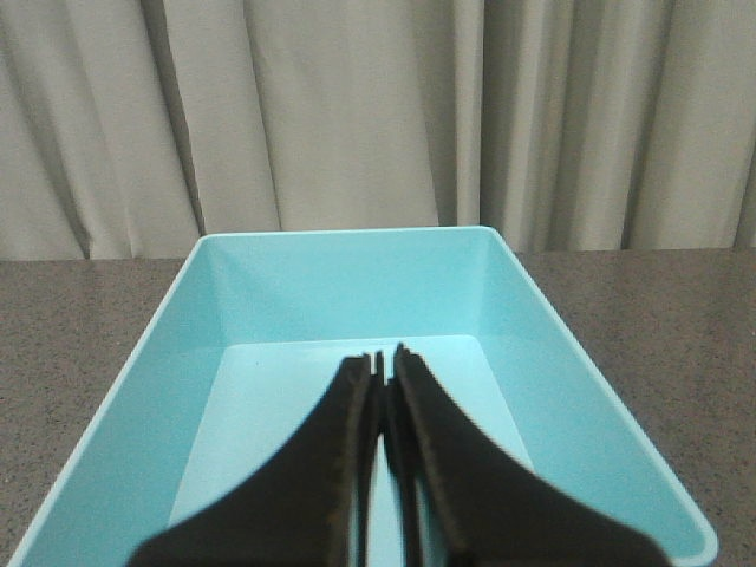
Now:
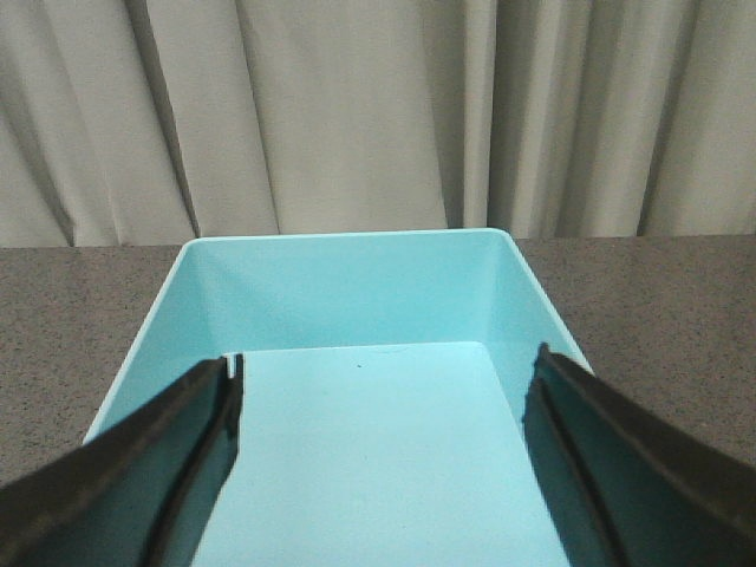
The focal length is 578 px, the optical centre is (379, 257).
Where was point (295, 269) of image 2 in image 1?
[301, 264]
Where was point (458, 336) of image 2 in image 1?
[452, 329]
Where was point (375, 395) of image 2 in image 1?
hidden
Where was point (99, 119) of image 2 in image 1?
[120, 138]
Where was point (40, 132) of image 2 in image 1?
[65, 151]
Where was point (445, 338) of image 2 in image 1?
[440, 331]
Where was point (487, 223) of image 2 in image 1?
hidden
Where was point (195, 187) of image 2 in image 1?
[206, 201]
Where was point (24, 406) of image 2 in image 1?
[46, 391]
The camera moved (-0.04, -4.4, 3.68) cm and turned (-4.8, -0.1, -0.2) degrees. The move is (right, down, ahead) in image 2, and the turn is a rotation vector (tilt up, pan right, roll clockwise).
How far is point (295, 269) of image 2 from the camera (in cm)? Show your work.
In image 1: (301, 264)
Lens distortion: small
Corrected for the turn = (301, 264) rotated by (4.8, 0.1, 0.2) degrees = (302, 215)
Disparity in y = 215 - 269 = -54 px
Pixels from centre = 215 - 257 = -42 px
Depth = (focal length * move down - pixels from centre * move ahead) / disparity = (578 * (-4.4) - (-42) * 3.68) / (-54) = (-2543.2 - (-154.56)) / (-54) = -2388.64 / (-54) = 44.2 cm
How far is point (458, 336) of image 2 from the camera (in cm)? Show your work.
In image 1: (452, 329)
Lens distortion: small
Corrected for the turn = (452, 329) rotated by (4.8, 0.1, 0.2) degrees = (452, 280)
Disparity in y = 280 - 336 = -56 px
Pixels from centre = 280 - 257 = 23 px
Depth = (focal length * move down - pixels from centre * move ahead) / disparity = (578 * (-4.4) - 23 * 3.68) / (-56) = (-2543.2 - 84.64) / (-56) = -2627.84 / (-56) = 46.9 cm
